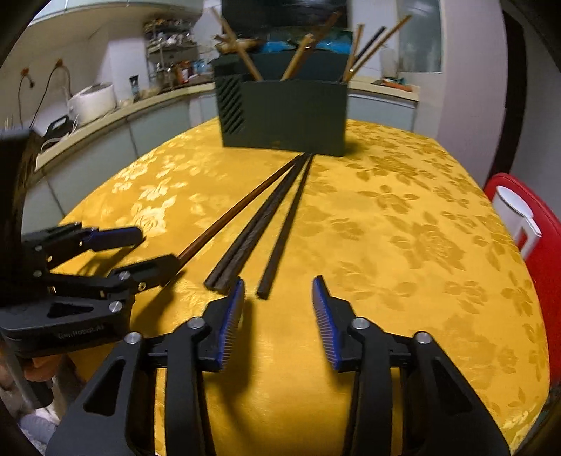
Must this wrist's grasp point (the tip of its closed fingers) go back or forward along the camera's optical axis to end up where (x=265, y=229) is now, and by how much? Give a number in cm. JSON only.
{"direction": "forward", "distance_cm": 5.6}

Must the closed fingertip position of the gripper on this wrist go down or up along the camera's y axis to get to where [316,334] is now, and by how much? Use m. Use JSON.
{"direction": "down", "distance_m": 0.024}

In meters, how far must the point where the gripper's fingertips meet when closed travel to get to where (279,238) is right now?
0.055

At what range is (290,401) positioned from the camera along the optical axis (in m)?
0.085

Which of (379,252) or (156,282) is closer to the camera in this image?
(156,282)

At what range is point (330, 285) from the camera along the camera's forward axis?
0.459 ft

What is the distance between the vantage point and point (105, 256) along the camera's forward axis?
6.38 inches

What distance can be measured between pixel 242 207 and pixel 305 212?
0.062 m

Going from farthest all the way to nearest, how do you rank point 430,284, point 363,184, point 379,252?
1. point 363,184
2. point 379,252
3. point 430,284

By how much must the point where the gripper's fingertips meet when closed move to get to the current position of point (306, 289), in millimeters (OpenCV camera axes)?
(18, 2, 10)

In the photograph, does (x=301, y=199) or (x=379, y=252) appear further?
(x=301, y=199)

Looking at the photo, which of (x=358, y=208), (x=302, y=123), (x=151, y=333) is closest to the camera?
(x=151, y=333)

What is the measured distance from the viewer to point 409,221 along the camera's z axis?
18.8 cm

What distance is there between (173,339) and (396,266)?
0.155m

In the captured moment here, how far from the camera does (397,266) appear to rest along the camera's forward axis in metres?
0.148

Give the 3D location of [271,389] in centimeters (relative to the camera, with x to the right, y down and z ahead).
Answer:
(-0.4, 8.3, 9.0)

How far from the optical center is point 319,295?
10.3cm

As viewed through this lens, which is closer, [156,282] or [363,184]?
[156,282]

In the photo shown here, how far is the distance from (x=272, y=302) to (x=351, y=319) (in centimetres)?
6.0

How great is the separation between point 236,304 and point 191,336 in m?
0.032

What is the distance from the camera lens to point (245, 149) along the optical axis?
0.336 metres

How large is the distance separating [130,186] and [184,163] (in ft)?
0.315

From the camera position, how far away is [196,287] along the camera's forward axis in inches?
5.54

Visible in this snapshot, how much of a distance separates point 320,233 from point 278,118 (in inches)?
8.07

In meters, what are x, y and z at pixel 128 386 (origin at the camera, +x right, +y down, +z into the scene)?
(-0.046, 0.048, 0.041)

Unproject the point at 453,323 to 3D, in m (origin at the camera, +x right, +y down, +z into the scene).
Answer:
(0.123, 0.065, 0.104)

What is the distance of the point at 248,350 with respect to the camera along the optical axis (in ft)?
0.354
